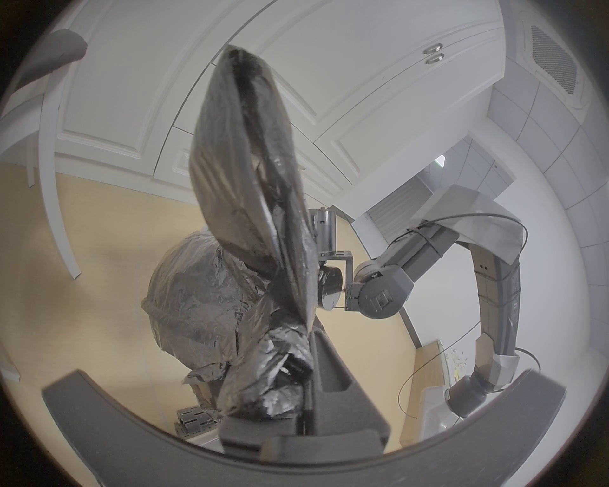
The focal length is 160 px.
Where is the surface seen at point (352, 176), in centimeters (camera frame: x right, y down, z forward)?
(23.8, -33.1, 75.9)

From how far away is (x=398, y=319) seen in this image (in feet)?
5.656

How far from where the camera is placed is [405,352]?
136.5cm

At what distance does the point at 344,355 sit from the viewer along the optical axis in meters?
0.719

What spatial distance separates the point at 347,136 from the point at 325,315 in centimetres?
81.8

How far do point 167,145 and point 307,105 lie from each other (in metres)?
0.413

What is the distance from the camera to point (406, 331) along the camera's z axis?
170.5 cm

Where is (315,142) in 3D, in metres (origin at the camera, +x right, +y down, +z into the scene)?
(0.042, -0.359, 0.524)

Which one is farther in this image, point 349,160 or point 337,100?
point 349,160

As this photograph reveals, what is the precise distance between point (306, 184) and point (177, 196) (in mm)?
519

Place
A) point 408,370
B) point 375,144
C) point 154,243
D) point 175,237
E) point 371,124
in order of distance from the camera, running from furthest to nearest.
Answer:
point 408,370
point 375,144
point 371,124
point 175,237
point 154,243

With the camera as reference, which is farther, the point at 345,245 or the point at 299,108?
the point at 345,245

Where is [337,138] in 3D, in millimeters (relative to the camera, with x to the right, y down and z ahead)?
(122, -390, 540)

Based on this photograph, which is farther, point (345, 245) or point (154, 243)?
point (345, 245)

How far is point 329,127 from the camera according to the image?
1.598 feet

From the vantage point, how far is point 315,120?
0.447 m

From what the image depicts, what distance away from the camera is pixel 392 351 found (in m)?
1.137

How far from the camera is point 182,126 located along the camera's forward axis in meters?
0.306

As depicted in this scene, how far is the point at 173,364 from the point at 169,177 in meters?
0.521

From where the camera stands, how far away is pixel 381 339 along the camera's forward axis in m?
1.123

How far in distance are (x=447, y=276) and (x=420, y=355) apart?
3.329 ft

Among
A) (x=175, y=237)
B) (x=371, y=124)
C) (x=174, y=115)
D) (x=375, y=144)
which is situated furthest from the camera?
(x=375, y=144)

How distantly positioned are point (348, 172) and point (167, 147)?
2.327ft
